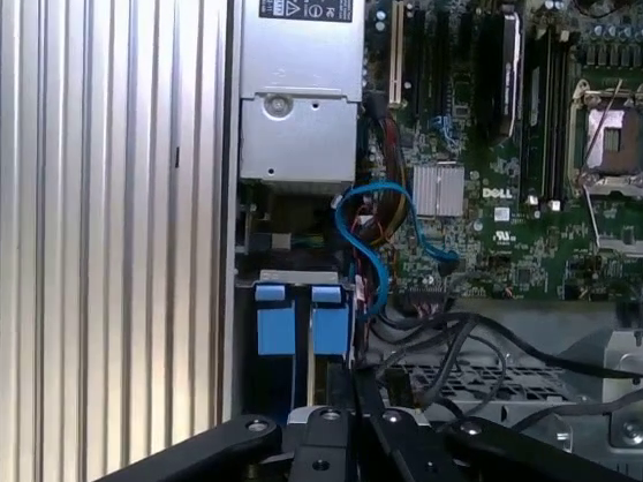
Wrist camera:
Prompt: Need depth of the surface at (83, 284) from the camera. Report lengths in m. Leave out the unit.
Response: 0.401

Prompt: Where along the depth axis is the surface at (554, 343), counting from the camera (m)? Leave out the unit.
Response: 0.421

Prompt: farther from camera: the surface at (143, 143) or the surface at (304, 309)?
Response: surface at (143, 143)

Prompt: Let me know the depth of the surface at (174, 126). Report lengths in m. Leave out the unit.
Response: 0.402

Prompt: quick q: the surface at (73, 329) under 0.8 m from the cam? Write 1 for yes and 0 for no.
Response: 1

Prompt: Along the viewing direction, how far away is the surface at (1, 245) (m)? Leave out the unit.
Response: 0.392

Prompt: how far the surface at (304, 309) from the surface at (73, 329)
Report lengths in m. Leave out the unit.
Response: 0.246

